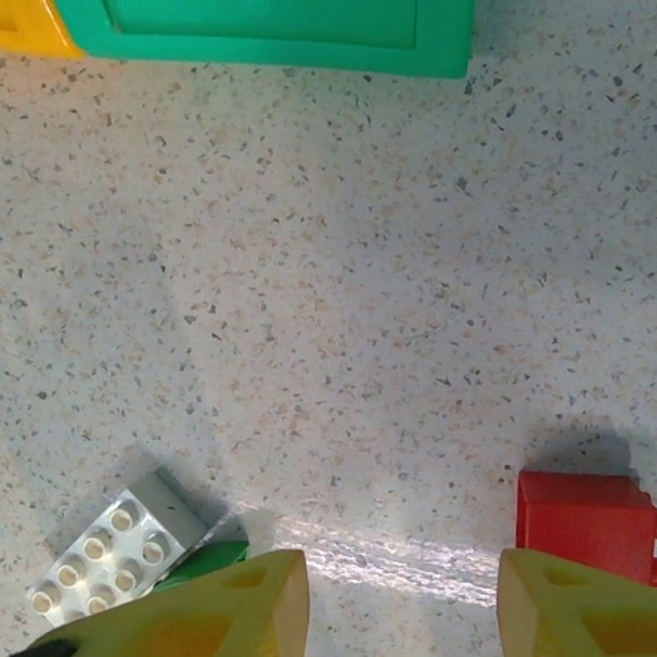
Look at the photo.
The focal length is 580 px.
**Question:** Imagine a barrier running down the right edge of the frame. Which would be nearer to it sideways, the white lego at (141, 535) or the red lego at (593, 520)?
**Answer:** the red lego

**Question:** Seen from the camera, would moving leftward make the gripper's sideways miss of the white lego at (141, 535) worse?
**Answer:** no

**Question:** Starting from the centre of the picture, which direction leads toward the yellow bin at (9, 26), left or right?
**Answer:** left

